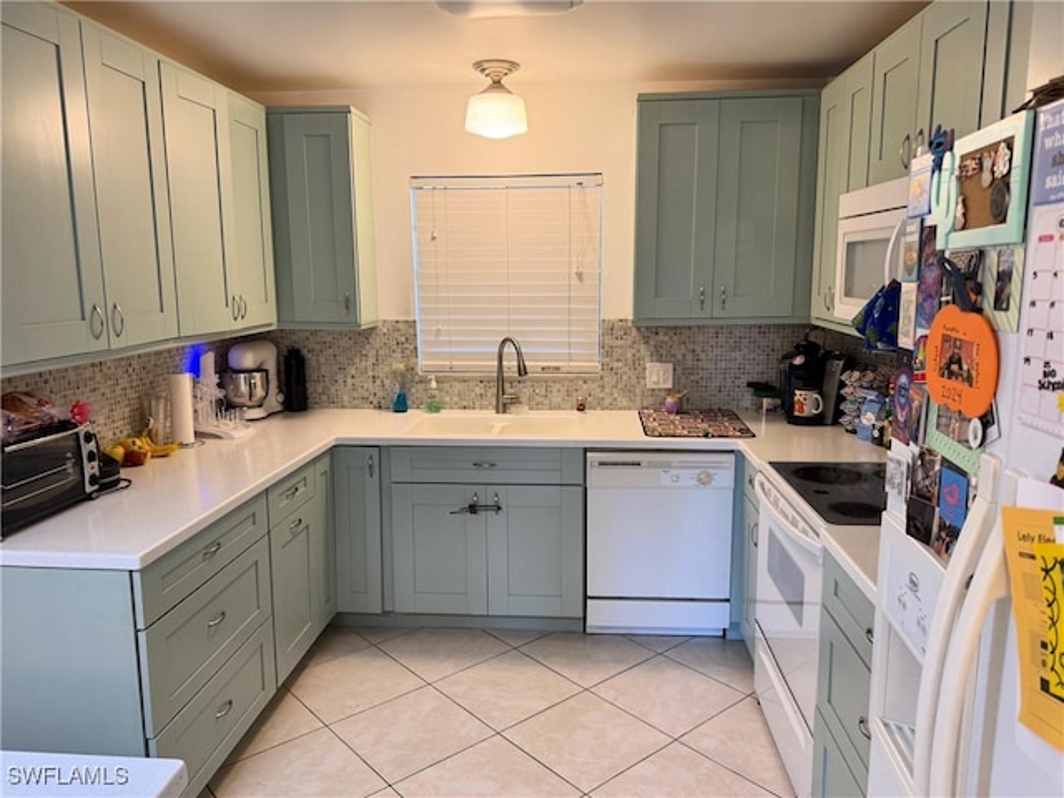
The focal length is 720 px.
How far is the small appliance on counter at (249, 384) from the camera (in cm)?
333.4
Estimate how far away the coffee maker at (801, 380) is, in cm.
320.5
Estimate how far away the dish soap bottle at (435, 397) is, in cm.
357.6
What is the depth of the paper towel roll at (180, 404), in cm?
281.2
